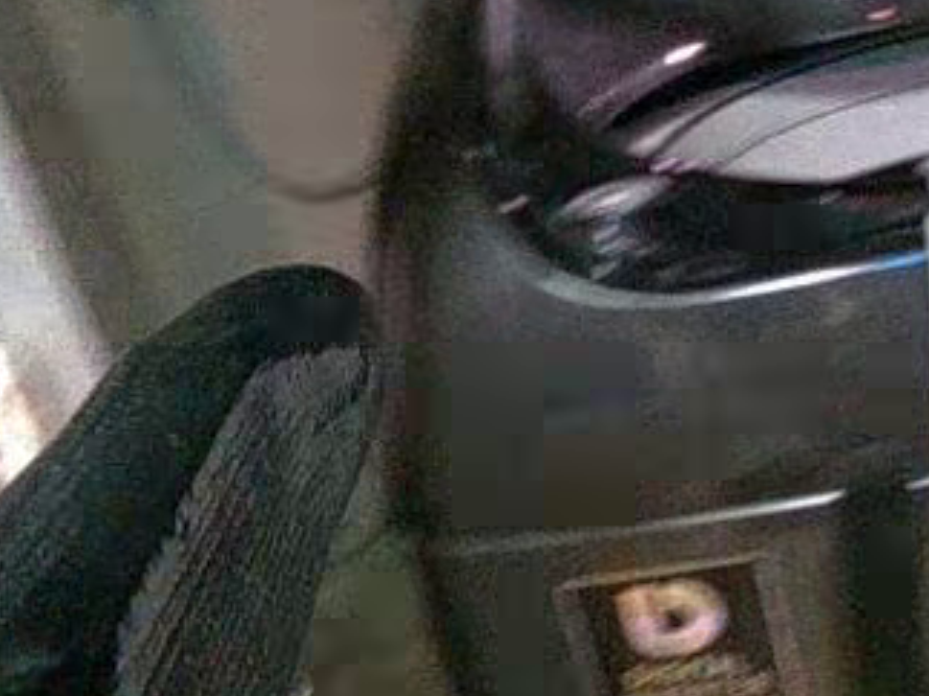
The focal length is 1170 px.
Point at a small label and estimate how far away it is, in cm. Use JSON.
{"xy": [683, 651], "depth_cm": 27.1}
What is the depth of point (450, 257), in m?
0.270
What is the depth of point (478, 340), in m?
0.263
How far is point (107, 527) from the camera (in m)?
0.063
